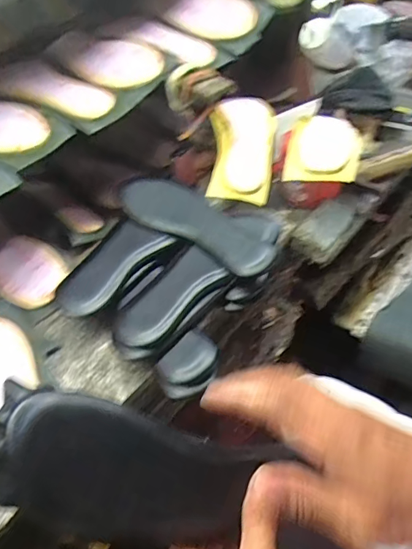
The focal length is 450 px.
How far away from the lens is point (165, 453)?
0.333 m

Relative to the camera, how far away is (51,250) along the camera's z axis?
0.634m

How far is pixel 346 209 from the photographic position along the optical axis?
0.697 m

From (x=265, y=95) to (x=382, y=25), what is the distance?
293 mm

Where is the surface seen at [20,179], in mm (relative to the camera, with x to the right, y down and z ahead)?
(-212, -108, 516)

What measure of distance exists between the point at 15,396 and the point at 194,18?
25.98 inches

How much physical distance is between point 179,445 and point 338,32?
0.787 meters

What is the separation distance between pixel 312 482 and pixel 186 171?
52.3 cm

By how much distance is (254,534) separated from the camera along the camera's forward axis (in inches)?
11.38

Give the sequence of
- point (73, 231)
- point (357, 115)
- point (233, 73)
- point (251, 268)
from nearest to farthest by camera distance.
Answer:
1. point (251, 268)
2. point (73, 231)
3. point (357, 115)
4. point (233, 73)

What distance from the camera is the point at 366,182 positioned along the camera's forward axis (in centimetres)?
72.6

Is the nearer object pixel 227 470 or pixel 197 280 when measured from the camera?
pixel 227 470

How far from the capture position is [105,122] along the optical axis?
1.922 feet

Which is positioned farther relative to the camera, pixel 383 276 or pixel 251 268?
pixel 383 276

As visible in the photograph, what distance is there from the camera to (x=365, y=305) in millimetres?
763

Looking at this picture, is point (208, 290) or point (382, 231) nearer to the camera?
point (208, 290)

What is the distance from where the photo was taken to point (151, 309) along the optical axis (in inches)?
20.14

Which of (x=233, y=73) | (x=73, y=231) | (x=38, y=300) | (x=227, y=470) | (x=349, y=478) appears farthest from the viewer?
(x=233, y=73)

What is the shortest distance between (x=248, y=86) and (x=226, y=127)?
49.3 cm

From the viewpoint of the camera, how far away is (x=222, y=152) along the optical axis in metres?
0.671

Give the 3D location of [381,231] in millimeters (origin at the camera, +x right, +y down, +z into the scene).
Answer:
(304, -75, 779)

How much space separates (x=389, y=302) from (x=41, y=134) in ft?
1.947

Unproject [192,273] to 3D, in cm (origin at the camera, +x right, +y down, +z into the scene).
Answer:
(-1.6, -0.1, 55.3)
